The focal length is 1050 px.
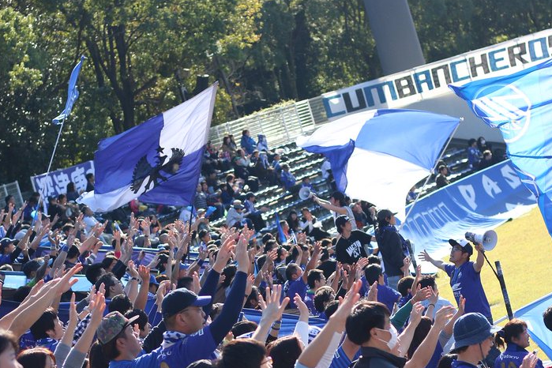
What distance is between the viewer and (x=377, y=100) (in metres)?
39.9

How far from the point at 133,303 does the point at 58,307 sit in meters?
1.49

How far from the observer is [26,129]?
123 ft

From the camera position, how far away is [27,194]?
107ft

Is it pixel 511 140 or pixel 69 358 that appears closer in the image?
pixel 69 358

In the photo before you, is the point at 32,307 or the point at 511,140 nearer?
the point at 32,307

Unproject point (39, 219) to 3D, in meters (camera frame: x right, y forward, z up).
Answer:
(-3.72, 16.46, -0.57)

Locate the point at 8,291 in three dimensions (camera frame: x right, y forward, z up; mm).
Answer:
(-2851, 11090, -1139)

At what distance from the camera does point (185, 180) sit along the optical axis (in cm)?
1461

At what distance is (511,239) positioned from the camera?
897 inches

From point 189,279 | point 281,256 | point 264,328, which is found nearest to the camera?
point 264,328

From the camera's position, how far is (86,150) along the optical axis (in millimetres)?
39959

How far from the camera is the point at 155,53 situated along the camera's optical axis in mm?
41231

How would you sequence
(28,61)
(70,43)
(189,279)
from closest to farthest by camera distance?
(189,279) < (28,61) < (70,43)

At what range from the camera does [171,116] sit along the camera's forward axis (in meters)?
15.3

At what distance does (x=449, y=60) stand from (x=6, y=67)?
56.3ft

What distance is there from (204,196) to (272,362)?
24.0 m

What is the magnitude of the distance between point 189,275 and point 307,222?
14.7 meters

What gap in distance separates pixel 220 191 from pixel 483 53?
570 inches

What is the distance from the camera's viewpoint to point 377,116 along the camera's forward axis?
16964mm

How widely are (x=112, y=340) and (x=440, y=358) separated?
3138 mm

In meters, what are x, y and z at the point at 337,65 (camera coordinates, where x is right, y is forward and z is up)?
(3.53, 60.52, 6.80)

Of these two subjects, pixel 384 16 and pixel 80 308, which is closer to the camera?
pixel 80 308
